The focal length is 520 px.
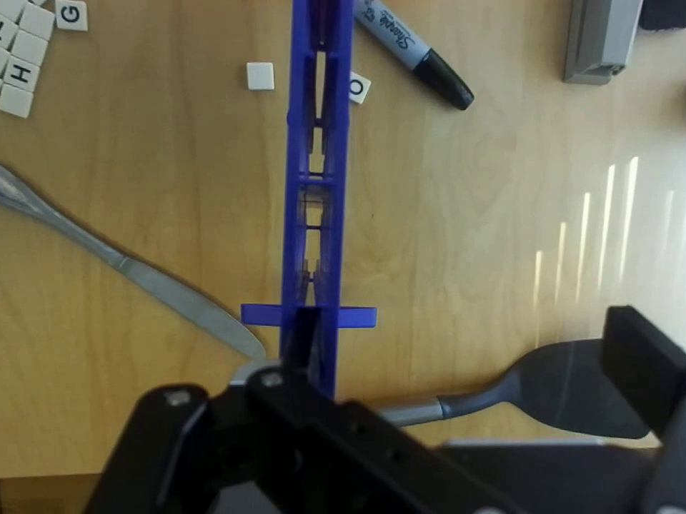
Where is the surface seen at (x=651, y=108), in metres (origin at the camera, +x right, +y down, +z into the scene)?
(0.264, -0.127, 0.439)

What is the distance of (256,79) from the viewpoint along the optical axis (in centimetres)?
39.5

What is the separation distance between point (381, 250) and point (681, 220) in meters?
0.278

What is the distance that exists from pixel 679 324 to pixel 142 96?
0.511 meters

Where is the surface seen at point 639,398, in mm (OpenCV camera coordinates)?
(78, 37, 135)

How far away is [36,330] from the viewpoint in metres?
0.418

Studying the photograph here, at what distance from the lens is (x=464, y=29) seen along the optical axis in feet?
1.340

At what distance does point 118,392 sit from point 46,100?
0.230m

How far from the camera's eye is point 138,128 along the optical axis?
39.6cm

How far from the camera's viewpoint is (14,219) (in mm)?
400

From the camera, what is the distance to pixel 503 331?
0.466 meters

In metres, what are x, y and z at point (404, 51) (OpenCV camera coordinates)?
(0.047, -0.154, 0.392)

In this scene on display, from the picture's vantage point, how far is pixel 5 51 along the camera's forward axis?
37.4 centimetres

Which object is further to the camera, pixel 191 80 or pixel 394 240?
pixel 394 240

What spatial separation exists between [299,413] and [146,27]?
1.205ft

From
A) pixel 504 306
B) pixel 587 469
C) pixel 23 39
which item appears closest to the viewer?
pixel 587 469

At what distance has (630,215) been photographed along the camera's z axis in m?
0.457

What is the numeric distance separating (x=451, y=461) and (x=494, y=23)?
0.404 meters

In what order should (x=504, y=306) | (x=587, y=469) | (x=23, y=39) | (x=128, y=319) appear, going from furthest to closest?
1. (x=504, y=306)
2. (x=128, y=319)
3. (x=23, y=39)
4. (x=587, y=469)

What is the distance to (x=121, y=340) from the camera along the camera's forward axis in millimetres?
427

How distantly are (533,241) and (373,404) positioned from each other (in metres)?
0.200

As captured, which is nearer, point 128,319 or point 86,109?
point 86,109

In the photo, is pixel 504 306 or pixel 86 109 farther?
pixel 504 306
